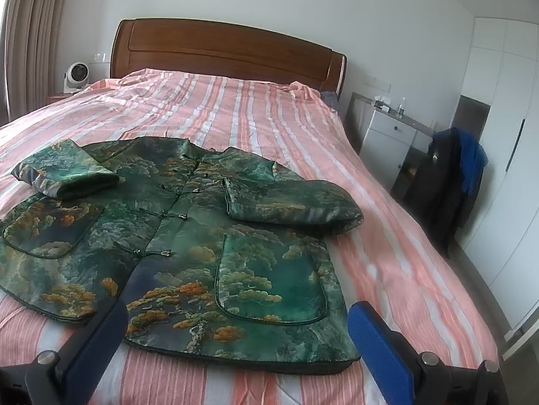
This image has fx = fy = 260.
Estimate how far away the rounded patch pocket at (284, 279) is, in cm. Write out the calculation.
Real size ~ 14.2 cm
Endpoints: (217, 267), (321, 286)
Size in the image = sqrt((321 - 217)**2 + (286 - 267)**2) = 106 px
Depth = focal length * real size / size in the image = 260 * 14.2 / 106 = 34.8 cm
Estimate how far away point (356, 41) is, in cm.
157.3
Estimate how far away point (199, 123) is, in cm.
101.7
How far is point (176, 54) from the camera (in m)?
1.622
